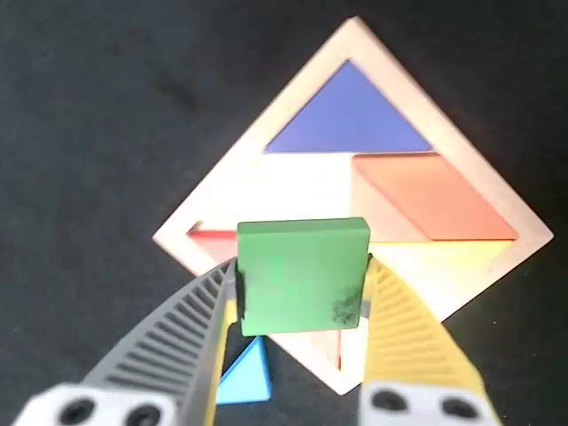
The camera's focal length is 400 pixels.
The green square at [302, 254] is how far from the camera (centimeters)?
The green square at [302, 254] sits about 11.5 cm away.

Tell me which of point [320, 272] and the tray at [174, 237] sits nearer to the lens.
Looks like point [320, 272].

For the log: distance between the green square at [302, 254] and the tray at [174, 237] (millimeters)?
Just about 85 mm.

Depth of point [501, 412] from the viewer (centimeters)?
It's roughly 20.5 cm from the lens.

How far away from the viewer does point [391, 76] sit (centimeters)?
Roughly 14.9 cm.

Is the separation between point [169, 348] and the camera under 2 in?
No

